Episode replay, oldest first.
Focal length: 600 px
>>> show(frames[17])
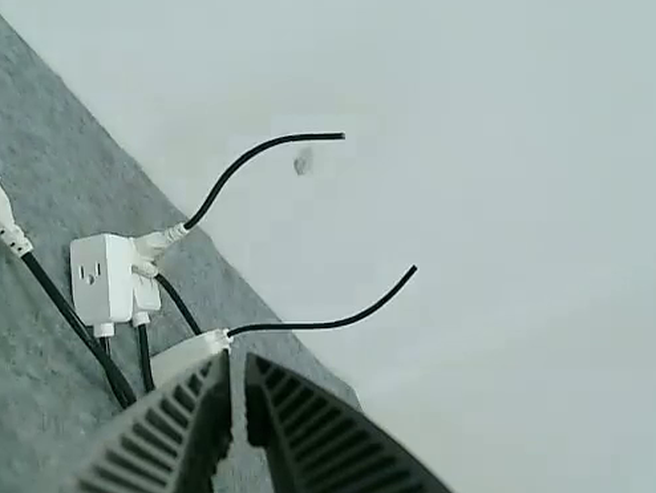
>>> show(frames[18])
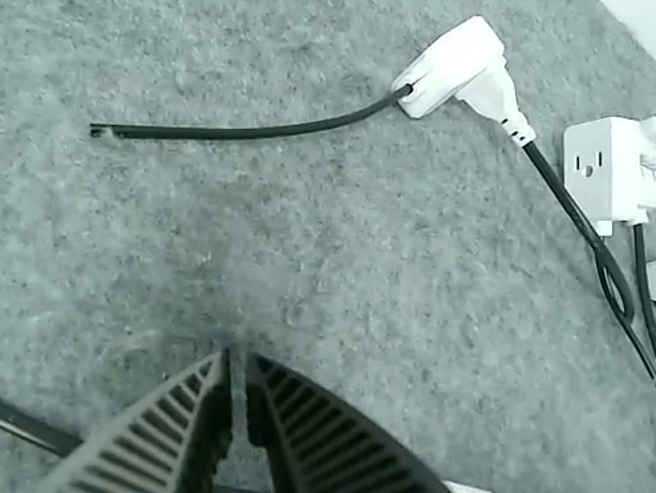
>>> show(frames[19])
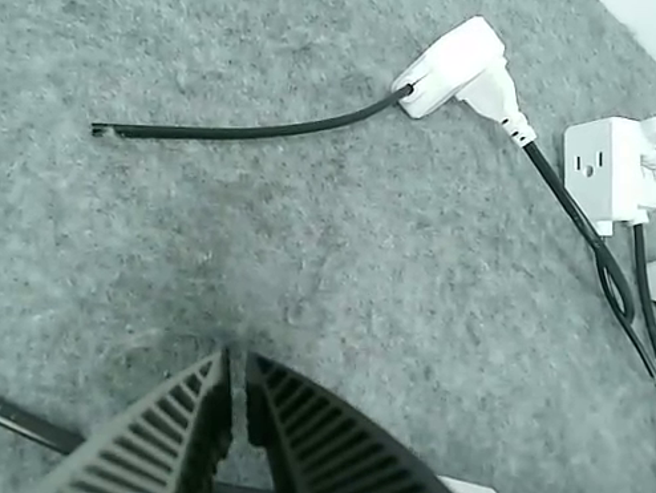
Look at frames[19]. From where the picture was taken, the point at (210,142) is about 0.20 metres away.
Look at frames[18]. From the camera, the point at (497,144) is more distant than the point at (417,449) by 0.09 metres.
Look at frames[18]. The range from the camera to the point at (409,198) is 0.25 metres.
